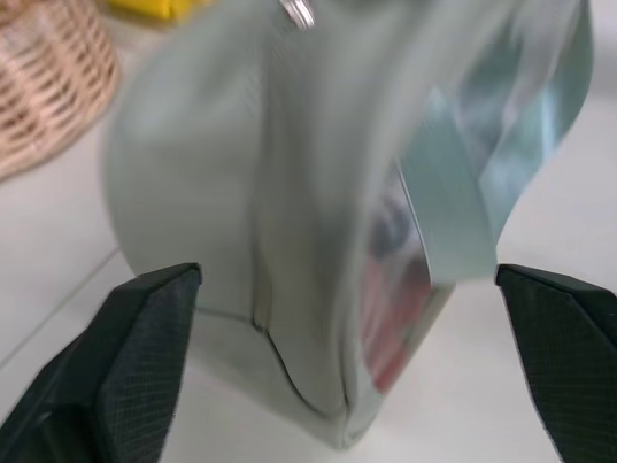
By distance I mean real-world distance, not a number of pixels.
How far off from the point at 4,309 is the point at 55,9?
0.18 m

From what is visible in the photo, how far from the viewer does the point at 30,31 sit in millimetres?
261

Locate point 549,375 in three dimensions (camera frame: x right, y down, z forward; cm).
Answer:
(4.5, 2.7, 8.3)

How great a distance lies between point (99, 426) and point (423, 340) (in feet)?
0.49

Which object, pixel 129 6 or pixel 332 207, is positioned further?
pixel 129 6

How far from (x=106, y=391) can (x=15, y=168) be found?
0.29 metres

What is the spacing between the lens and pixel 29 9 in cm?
25.7

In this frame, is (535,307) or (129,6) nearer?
(535,307)

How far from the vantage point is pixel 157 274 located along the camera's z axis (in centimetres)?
9.5

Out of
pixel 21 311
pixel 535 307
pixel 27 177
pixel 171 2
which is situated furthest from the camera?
pixel 171 2

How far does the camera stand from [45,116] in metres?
0.29

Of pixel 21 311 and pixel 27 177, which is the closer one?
pixel 21 311

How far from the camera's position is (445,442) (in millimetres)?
178

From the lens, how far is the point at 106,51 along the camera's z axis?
0.33 m

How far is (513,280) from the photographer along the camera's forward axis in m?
0.10

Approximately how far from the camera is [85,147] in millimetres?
314

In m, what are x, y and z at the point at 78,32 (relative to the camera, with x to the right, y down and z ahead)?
(-0.148, -0.128, 0.294)

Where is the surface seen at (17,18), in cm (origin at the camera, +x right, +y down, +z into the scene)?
(-16.1, -11.8, 25.3)

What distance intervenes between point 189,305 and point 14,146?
0.834 ft

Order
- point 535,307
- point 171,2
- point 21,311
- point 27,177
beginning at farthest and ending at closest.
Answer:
1. point 171,2
2. point 27,177
3. point 21,311
4. point 535,307

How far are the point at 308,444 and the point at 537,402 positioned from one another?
11.8cm

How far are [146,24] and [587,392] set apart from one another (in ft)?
1.46

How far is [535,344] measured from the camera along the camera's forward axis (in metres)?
0.09
